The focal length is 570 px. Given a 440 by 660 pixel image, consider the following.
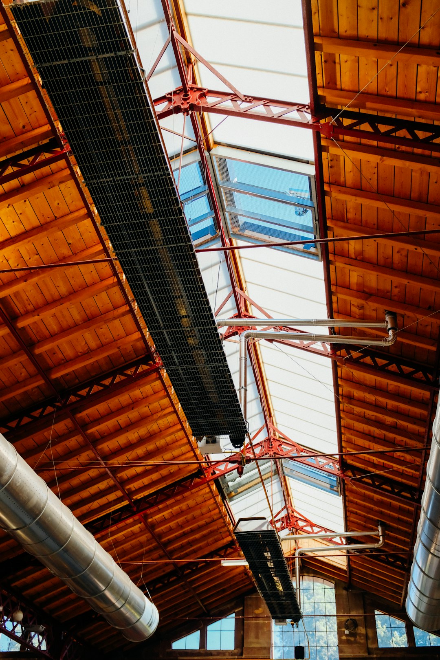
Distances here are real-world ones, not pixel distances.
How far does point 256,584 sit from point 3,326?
14.4m

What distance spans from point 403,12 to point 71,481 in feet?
51.2

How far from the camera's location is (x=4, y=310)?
13078 mm

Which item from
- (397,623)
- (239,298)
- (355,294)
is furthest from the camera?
(397,623)

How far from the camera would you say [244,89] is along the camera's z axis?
11.1 meters

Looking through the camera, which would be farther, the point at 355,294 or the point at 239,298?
the point at 239,298

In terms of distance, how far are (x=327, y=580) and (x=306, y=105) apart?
27.2 meters

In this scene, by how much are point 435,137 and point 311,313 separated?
724 centimetres

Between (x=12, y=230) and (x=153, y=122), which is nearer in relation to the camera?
(x=153, y=122)

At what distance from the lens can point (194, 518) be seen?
77.4 ft

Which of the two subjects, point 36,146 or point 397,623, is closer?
point 36,146

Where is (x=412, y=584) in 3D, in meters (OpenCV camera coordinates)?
(5.82, 7.71, 17.22)

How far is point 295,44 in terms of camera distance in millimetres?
9609

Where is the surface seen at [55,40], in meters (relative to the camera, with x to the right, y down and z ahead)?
(-2.03, -3.56, 7.00)

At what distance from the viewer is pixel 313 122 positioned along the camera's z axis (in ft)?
32.2

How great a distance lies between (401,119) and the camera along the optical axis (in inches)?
377

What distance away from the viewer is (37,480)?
36.9 ft

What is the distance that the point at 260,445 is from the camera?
21.8m

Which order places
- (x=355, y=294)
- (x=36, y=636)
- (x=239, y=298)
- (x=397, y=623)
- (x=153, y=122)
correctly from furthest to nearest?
(x=397, y=623) → (x=36, y=636) → (x=239, y=298) → (x=355, y=294) → (x=153, y=122)

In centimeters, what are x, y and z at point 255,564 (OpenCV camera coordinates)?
(125, 828, 2014)

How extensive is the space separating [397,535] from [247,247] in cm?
1823

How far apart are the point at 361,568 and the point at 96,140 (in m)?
25.7

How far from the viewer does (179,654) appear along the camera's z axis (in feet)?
95.0
